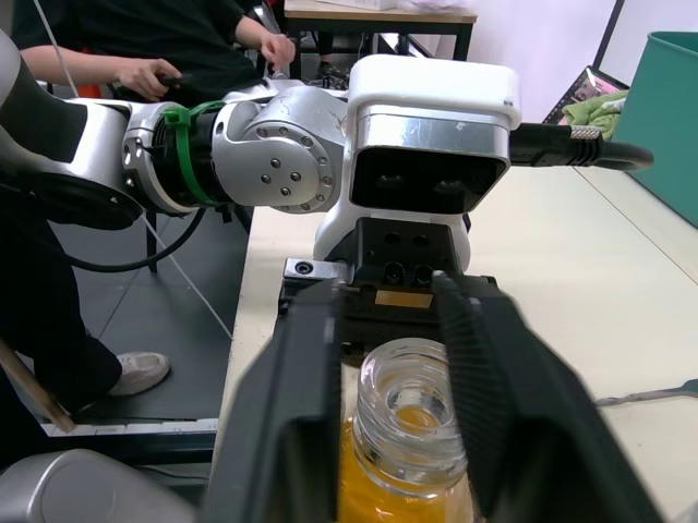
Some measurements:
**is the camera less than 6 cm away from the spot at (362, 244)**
No

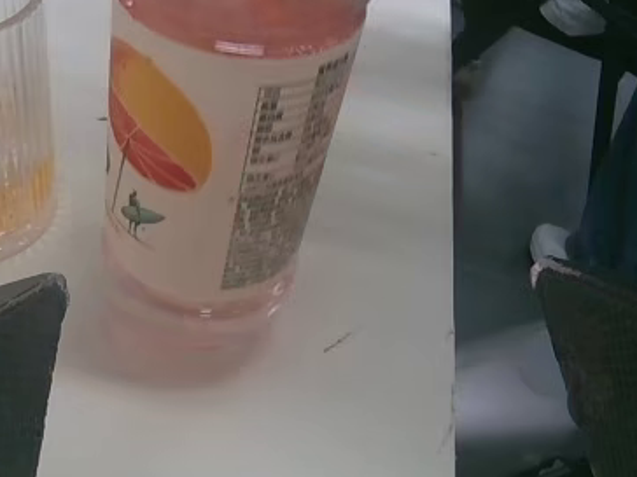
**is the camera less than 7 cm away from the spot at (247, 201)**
No

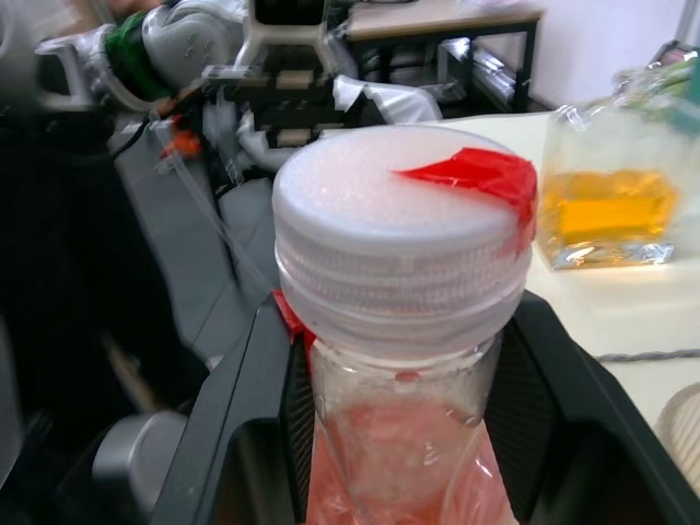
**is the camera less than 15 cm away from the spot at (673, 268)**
No

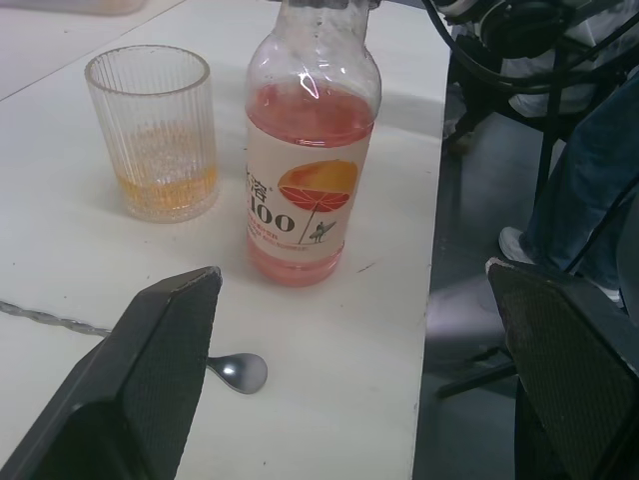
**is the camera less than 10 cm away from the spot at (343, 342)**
No

